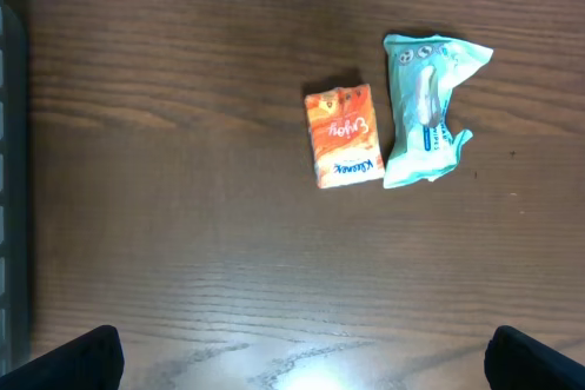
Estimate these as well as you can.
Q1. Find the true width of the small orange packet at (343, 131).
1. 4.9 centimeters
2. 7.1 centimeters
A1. 1

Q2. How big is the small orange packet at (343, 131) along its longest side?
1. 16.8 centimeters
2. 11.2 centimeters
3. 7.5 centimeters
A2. 3

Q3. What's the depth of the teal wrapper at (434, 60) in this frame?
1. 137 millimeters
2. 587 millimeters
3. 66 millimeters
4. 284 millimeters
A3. 4

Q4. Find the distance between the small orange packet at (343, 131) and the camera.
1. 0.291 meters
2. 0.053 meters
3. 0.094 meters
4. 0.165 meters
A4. 1

